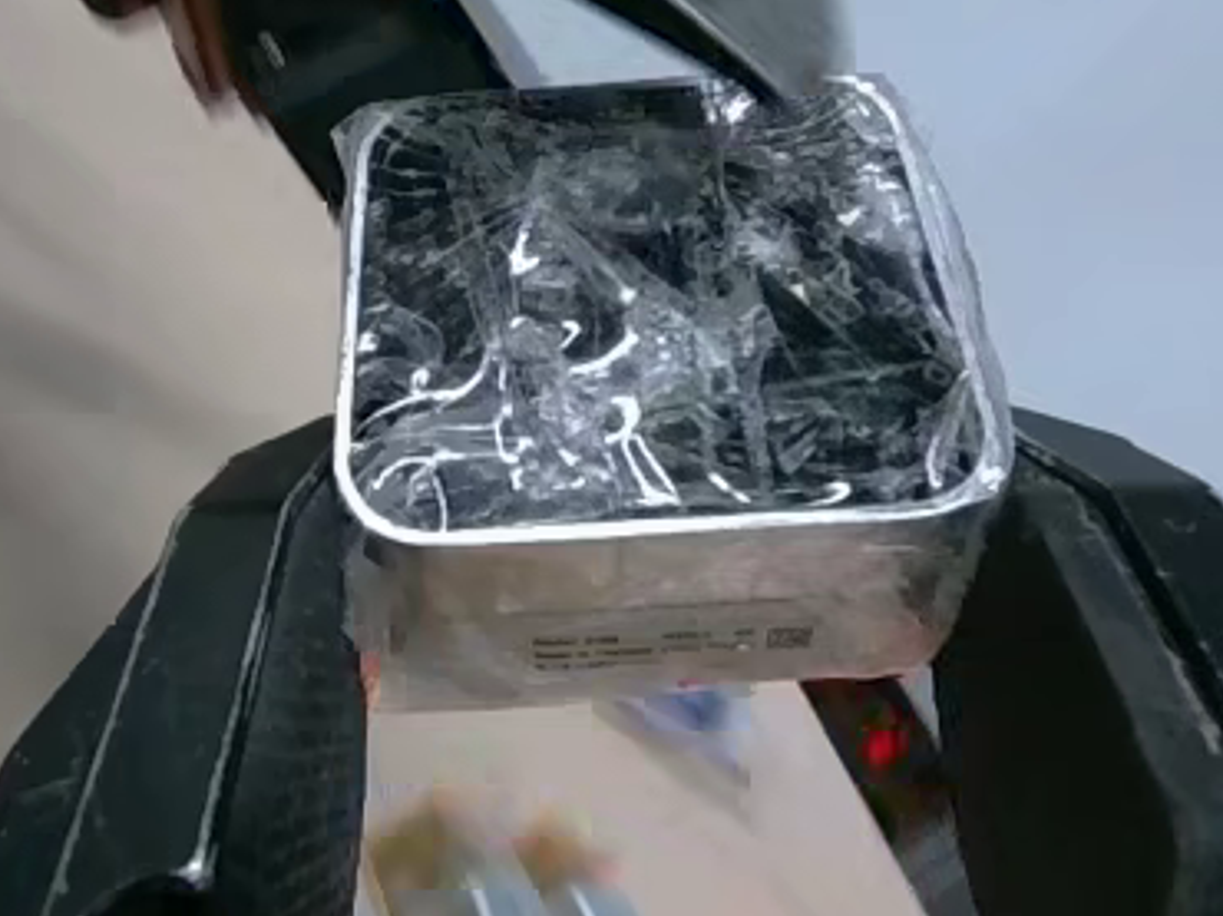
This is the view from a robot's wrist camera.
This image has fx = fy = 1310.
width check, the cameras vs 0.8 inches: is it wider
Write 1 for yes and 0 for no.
1
